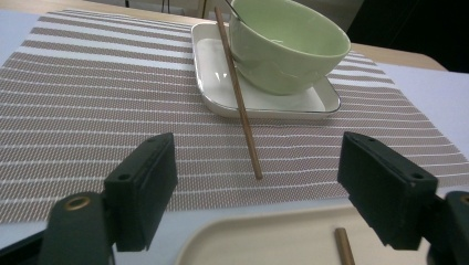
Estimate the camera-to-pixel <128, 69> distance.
Depth: 229 millimetres.
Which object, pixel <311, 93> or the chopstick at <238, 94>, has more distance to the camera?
Pixel <311, 93>.
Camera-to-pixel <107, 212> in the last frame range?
Approximately 66 millimetres.
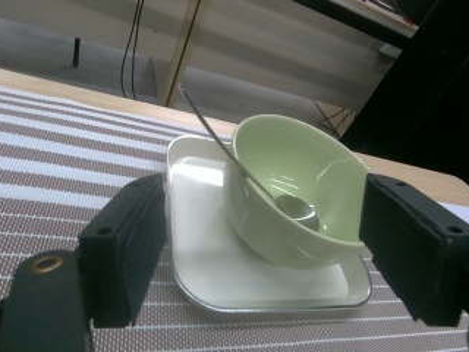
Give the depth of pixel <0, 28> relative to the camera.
1461 millimetres, roughly.
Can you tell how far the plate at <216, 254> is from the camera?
I'd estimate 215 millimetres.
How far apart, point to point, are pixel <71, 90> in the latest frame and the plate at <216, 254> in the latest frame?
It's about 233 millimetres.
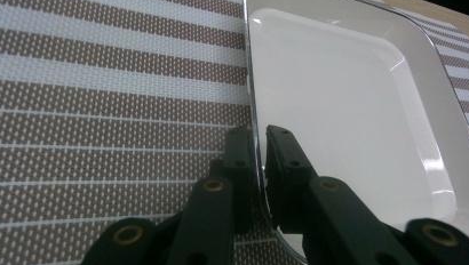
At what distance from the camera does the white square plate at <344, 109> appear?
Around 146 millimetres.
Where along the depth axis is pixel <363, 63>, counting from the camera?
Roughly 171 millimetres.
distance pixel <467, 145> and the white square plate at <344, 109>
About 85 millimetres apart.
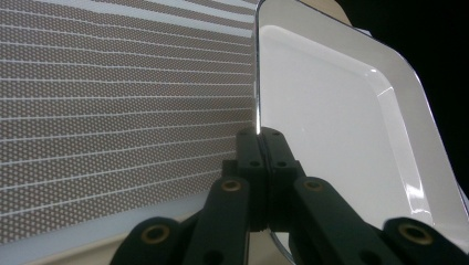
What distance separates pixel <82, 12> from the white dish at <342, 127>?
The distance is about 209 millimetres.
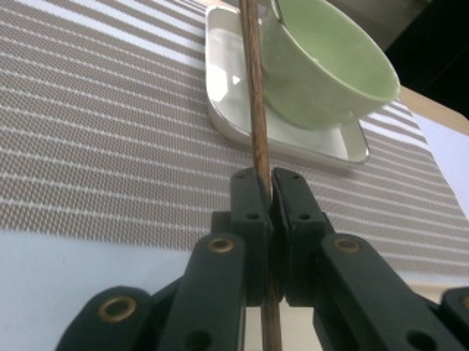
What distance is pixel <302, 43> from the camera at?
Pixel <302, 43> sits about 285 millimetres away.
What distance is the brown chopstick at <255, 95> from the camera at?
It's roughly 142 millimetres from the lens.
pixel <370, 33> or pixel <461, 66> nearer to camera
Pixel <461, 66>.
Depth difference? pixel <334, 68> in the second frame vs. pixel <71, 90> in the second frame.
It's 1331 millimetres deeper.
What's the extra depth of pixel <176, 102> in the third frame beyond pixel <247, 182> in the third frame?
Estimated 39 millimetres.
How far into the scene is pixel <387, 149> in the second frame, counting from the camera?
That's 1431 millimetres.
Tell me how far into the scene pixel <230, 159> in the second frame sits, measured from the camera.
The camera is 193 millimetres from pixel <230, 159> in the second frame.
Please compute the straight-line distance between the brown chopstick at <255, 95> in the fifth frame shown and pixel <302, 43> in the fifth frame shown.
~174 millimetres
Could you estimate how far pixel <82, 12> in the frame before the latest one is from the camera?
176 millimetres or so.
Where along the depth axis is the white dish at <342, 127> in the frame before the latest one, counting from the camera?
I'd estimate 174 millimetres.
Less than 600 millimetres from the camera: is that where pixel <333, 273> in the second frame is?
yes
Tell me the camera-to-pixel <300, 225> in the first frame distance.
Maybe 163 millimetres.
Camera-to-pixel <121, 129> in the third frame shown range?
98 millimetres from the camera.
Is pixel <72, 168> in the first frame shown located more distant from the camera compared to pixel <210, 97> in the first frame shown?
no
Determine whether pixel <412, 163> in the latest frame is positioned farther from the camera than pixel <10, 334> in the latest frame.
yes
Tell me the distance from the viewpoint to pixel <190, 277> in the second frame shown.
Roughly 196 millimetres from the viewpoint.
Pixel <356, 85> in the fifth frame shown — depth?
Approximately 281 millimetres.
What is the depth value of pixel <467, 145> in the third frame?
Maybe 156 millimetres.
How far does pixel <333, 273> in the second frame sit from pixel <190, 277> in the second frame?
About 114 millimetres apart.
